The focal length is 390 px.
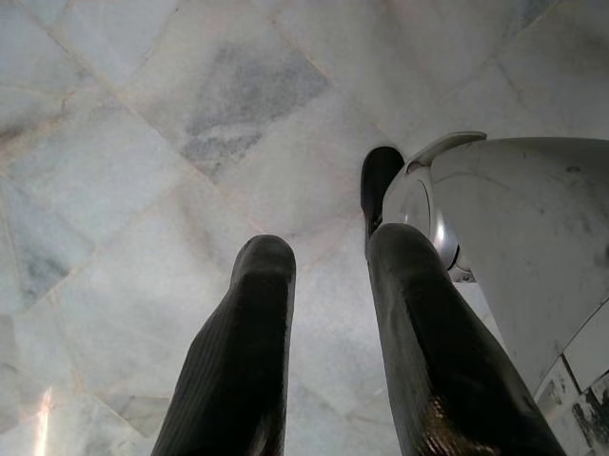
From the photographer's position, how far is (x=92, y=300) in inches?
27.47

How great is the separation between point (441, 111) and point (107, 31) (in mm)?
549

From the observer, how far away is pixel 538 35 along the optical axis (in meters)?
0.576

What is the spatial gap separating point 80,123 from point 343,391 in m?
0.644

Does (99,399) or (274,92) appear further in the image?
(99,399)

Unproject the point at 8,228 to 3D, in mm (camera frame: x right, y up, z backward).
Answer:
(-535, -3, -688)

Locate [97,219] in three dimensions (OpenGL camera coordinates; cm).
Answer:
(-36.6, 1.2, -67.3)

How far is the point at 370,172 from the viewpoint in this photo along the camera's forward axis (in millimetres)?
595

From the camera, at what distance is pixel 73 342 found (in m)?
0.714

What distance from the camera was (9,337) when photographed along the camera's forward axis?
0.723m

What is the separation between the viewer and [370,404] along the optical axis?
682 millimetres

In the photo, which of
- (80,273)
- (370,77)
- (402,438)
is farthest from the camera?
(80,273)

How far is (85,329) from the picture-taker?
27.86 inches

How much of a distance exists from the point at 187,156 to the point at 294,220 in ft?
0.677

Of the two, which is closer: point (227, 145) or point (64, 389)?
point (227, 145)

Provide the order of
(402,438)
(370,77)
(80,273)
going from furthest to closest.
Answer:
(80,273) → (370,77) → (402,438)

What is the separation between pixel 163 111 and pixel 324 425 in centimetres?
61.1

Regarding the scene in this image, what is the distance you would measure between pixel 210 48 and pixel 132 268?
1.294ft

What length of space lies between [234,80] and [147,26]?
0.538 ft

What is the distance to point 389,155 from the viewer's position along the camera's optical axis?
0.599m

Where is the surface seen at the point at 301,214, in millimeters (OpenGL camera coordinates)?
(-10, 21, -640)

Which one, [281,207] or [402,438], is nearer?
[402,438]

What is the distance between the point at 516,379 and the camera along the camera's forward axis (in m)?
0.064
